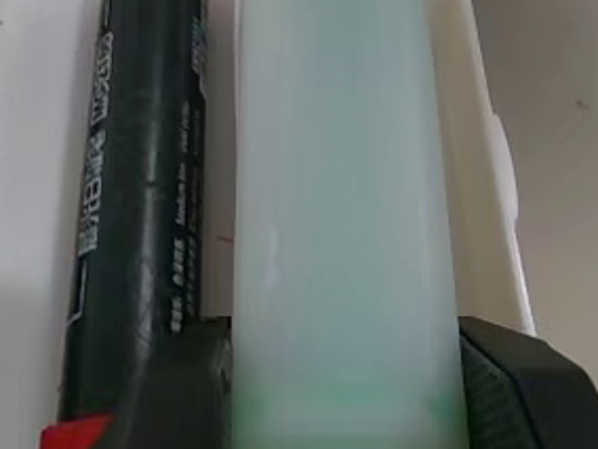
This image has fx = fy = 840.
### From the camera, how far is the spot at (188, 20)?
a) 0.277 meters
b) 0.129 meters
b)

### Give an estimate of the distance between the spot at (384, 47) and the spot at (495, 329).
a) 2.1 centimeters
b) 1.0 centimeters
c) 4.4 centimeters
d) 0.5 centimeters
c)

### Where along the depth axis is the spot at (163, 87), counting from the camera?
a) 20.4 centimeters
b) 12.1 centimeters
b)

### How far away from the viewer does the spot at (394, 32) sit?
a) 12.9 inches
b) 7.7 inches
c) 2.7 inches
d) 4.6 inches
d)

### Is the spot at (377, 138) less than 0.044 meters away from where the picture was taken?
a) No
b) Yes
a)

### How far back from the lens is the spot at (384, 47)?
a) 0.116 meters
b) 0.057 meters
a)

